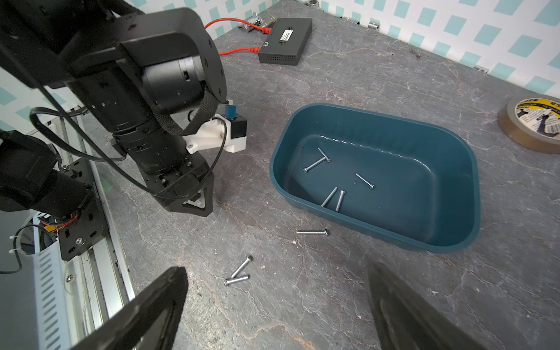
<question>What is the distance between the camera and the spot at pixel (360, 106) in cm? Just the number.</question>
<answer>39.8</answer>
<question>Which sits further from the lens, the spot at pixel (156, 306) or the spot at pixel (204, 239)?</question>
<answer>spot at pixel (204, 239)</answer>
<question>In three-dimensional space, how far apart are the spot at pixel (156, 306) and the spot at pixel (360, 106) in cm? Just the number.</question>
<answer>42.4</answer>
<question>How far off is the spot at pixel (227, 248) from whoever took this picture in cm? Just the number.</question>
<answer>29.6</answer>
